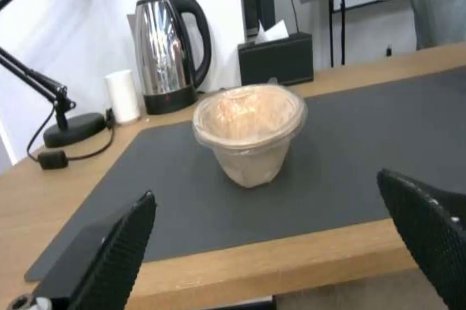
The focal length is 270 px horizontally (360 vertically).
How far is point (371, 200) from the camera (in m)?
0.28
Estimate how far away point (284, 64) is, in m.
0.72
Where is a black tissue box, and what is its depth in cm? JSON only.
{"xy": [284, 59], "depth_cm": 71.7}
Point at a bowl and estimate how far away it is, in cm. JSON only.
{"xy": [248, 123], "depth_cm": 43.4}
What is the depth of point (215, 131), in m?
0.39
